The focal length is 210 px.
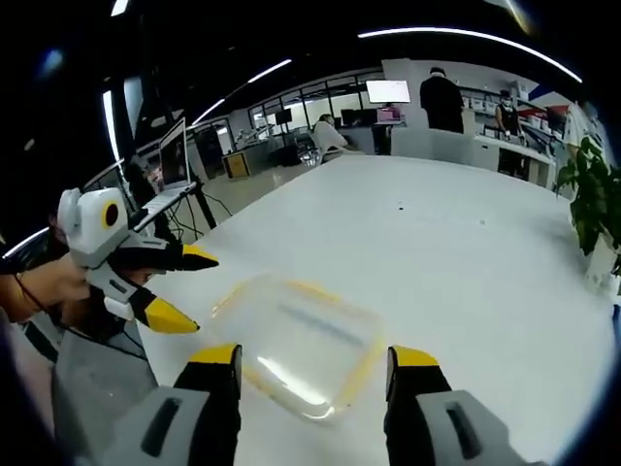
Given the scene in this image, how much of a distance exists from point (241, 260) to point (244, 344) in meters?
0.205

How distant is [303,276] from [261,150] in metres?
4.524

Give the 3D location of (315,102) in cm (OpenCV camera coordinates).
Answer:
(10.0, -364.3, 423.3)

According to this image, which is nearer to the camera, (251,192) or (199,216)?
(199,216)

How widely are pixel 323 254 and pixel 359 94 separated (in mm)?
4950

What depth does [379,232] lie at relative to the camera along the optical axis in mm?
396

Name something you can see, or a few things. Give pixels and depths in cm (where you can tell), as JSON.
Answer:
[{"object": "clear plastic food container", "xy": [296, 342]}, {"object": "big white table", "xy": [437, 252], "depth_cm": 31.2}, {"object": "leafy potted plant", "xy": [597, 209]}]

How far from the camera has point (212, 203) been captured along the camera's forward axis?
3225mm

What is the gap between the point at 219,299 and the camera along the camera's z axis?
326 millimetres

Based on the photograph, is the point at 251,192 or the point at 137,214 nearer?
the point at 137,214

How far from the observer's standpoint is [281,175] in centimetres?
368.3

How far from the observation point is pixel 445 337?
19.0cm

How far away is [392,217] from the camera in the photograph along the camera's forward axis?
0.433 m

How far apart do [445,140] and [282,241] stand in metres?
0.894

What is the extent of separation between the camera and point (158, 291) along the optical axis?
380mm

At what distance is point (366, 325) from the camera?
0.237 m

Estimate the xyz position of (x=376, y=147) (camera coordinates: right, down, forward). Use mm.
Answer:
(1226, -1874, 3388)

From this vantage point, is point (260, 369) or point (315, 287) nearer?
point (260, 369)
